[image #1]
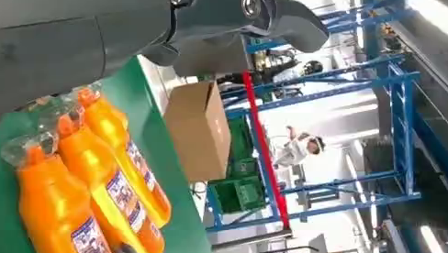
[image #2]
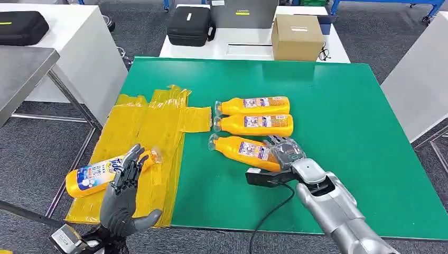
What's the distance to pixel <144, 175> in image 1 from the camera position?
63.4 centimetres.
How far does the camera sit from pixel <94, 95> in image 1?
56.0 centimetres.
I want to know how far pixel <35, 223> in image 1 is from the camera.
40.8 centimetres.
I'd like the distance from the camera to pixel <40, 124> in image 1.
48.9 centimetres.
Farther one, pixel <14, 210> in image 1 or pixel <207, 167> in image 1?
Pixel <207, 167> in image 1.
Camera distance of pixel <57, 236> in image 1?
41.0 centimetres.
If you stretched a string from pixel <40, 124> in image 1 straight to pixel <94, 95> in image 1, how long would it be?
9.3 centimetres.
